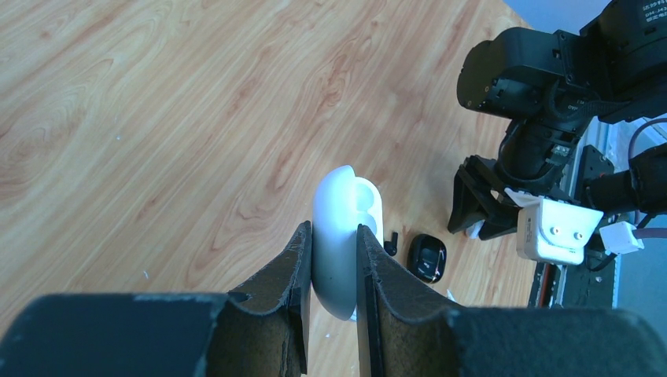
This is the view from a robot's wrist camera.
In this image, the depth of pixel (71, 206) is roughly 27.9 centimetres.
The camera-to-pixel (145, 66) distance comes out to 33.2 centimetres.
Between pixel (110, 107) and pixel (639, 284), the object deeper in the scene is pixel (639, 284).
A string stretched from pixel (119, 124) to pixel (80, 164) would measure 4.8 centimetres.
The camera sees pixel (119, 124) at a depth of 30.9 centimetres.
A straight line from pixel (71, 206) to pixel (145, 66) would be 14.9 centimetres long.
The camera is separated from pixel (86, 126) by 29.8 centimetres.
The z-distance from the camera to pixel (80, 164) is 28.9 centimetres.
